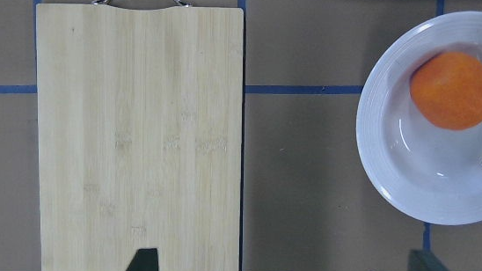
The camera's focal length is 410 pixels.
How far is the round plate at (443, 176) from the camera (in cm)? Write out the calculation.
Actual size: about 23.7 cm
Opposite edges: (437, 17), (437, 223)
Apparent size = 223 - 17 = 206 px
Depth = focal length * actual size / apparent size = 410 * 23.7 / 206 = 47.2 cm
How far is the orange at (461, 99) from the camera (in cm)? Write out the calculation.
Actual size: about 8.6 cm
Opposite edges: (430, 59), (479, 122)
Apparent size = sqrt((479 - 430)^2 + (122 - 59)^2) = 80 px
Depth = focal length * actual size / apparent size = 410 * 8.6 / 80 = 44.1 cm
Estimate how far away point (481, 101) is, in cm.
43.4
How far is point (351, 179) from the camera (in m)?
0.514
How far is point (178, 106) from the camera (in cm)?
49.0
